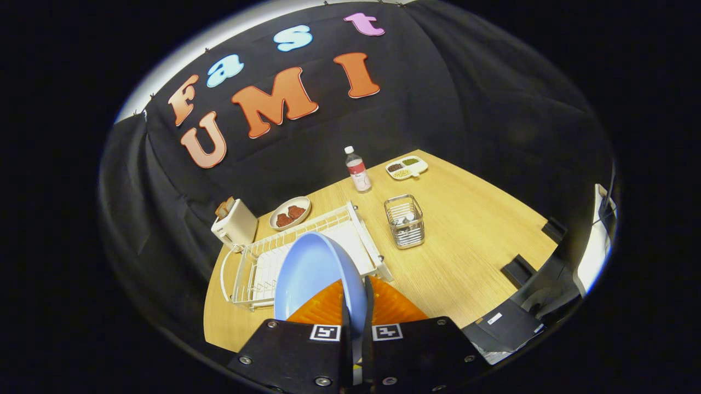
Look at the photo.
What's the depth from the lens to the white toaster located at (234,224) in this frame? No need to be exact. 54 centimetres.
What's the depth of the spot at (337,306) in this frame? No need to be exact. 9 centimetres.
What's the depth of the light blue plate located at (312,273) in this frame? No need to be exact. 21 centimetres.
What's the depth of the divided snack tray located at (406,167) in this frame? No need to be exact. 67 centimetres.
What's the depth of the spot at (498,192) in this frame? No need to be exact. 39 centimetres.
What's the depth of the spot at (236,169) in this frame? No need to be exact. 73 centimetres.
